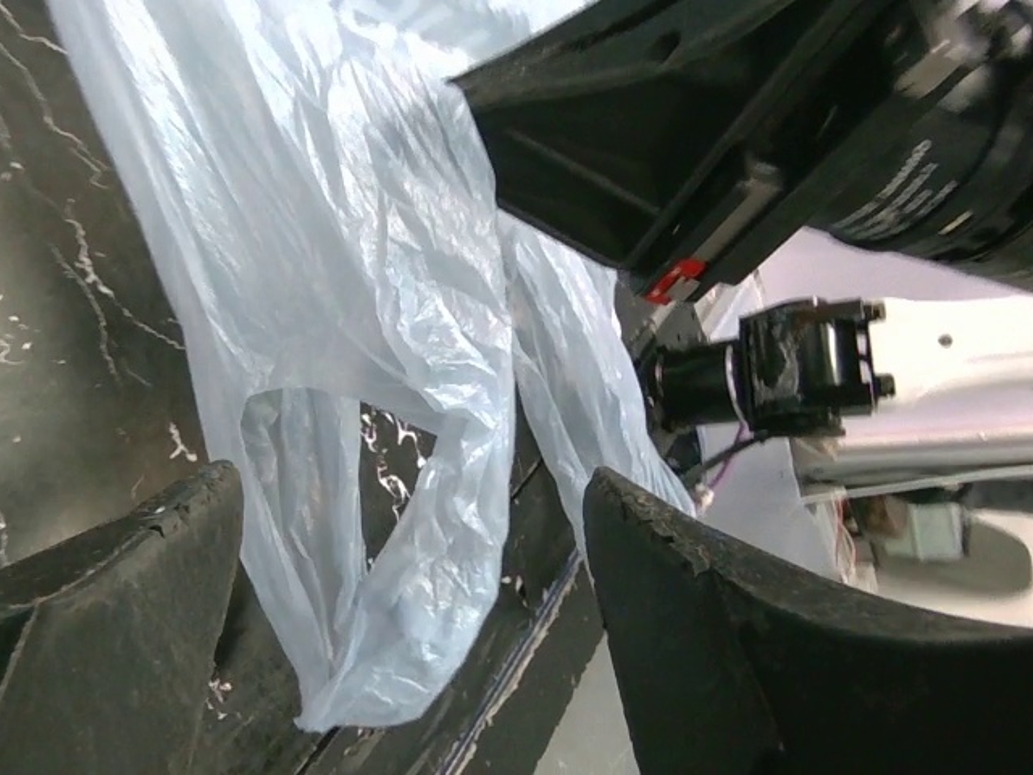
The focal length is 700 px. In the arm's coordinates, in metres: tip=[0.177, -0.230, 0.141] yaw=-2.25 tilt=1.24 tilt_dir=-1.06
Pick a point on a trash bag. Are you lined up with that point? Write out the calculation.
Trash bag: pixel (284, 120)
Spot straight below the gripper: (130, 497)
Error right in the image ≈ -0.015 m (measured in the arm's xy plane; from this camera angle, the point appears right of the landing spot)
Error up in the image ≈ 0.091 m
Image right, in the arm's axes = (cos(yaw), sin(yaw)) = (cos(-2.25), sin(-2.25)) = (-0.628, -0.778)
Image up, in the arm's axes = (-sin(yaw), cos(yaw)) = (0.778, -0.628)
Move = error right · image right + error up · image up = -0.015 · (-0.628, -0.778) + 0.091 · (0.778, -0.628) = (0.080, -0.045) m
Target = tip + move = (0.177, -0.230) + (0.080, -0.045) = (0.257, -0.275) m
Length of the move = √(0.080² + (-0.045)²) = 0.092 m
Lined up (within 0.02 m)? 0.092 ≥ 0.02, so no
